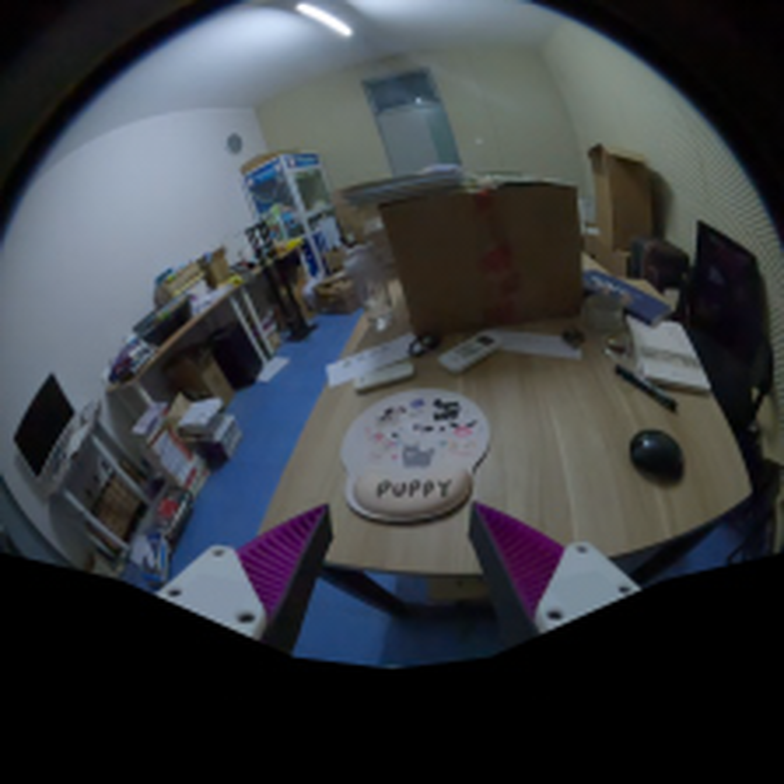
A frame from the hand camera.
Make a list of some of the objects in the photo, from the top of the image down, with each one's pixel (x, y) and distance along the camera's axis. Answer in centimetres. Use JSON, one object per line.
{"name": "cardboard box", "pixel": [509, 253], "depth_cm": 54.4}
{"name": "cardboard box", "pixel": [215, 267], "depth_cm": 209.9}
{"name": "clear plastic bottle", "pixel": [365, 271], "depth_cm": 69.0}
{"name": "cardboard box", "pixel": [183, 278], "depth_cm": 185.2}
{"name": "cardboard box", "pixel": [337, 295], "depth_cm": 272.7}
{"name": "white paper sheet", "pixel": [537, 344], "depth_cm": 57.9}
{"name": "white remote control", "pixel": [477, 348], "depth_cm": 59.0}
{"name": "white paper sheet", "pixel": [393, 351], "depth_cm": 69.4}
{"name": "white remote control", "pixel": [397, 372], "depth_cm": 60.4}
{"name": "cardboard box", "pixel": [194, 372], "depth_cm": 183.4}

